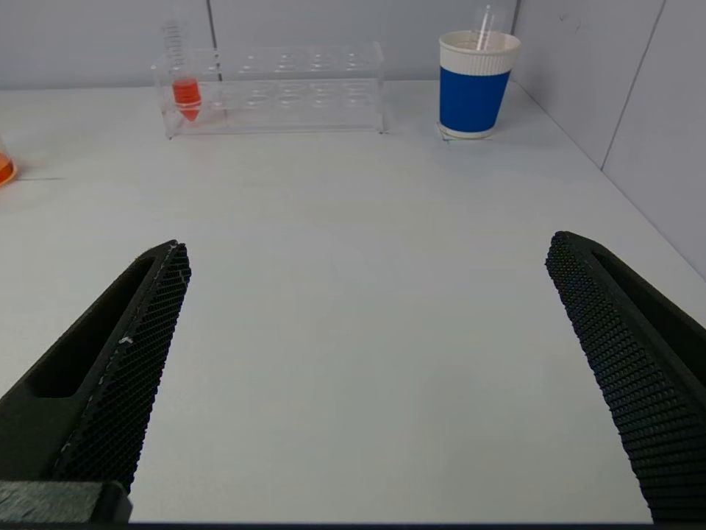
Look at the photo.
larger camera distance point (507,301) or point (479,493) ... point (507,301)
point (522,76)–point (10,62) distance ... 0.686 meters
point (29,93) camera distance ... 0.636 meters
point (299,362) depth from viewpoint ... 0.274 meters
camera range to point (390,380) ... 0.265 meters
